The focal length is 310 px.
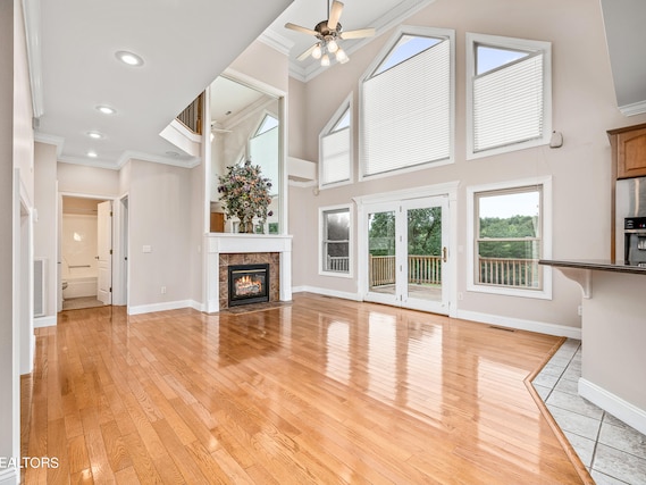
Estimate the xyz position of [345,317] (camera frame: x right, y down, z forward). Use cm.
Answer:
(38, 126, 522)

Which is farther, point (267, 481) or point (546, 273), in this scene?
point (546, 273)

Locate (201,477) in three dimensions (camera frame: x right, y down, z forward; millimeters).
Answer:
(-634, 1226, 1614)

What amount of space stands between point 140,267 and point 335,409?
4.70 meters

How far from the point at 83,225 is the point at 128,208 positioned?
333cm

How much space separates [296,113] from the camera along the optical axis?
320 inches

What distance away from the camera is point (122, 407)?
7.66ft

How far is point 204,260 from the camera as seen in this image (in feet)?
18.3

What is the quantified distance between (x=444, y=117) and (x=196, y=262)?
17.0 feet

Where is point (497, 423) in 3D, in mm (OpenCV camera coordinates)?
(1192, 1232, 2131)

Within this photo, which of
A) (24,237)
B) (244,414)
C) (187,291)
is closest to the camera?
(244,414)

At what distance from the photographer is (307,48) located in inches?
286

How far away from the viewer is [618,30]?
2.34m

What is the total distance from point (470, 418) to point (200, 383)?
219cm

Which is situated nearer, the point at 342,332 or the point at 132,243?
the point at 342,332

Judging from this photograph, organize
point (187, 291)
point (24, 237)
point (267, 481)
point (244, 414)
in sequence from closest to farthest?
point (267, 481) < point (244, 414) < point (24, 237) < point (187, 291)

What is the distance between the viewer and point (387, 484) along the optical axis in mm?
1572

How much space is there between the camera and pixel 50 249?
4.70 metres

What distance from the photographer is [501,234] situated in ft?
15.6

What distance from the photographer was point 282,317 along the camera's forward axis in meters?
5.19

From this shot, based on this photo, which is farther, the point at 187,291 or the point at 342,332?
the point at 187,291

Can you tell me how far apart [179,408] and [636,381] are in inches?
124

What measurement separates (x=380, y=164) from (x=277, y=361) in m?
4.60
